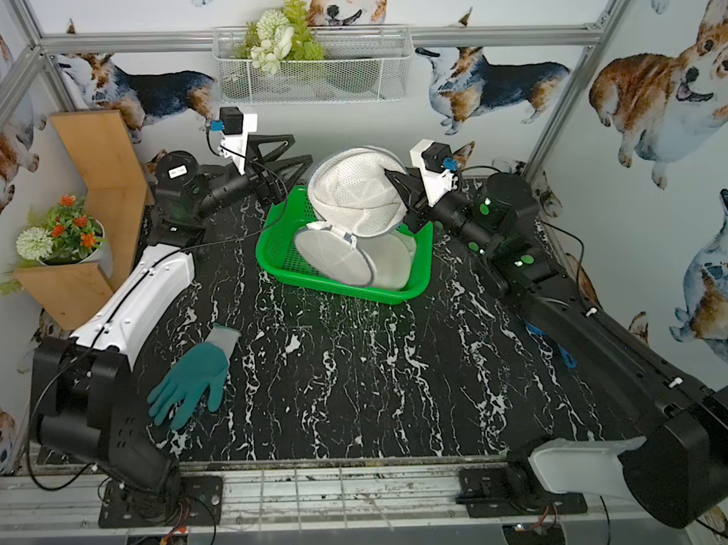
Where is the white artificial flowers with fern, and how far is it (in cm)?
(276, 37), 80.6 cm
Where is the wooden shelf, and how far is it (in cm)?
(104, 153), 105.0 cm
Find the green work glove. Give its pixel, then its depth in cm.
(199, 366), 91.1 cm
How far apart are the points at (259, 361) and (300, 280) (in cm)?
18.8
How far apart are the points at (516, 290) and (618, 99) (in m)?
0.656
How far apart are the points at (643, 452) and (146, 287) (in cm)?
55.0
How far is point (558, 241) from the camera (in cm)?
117.0
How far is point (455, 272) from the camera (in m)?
1.054
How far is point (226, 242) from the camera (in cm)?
111.6
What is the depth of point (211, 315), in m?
0.982
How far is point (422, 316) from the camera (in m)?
0.980
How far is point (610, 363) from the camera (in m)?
0.470
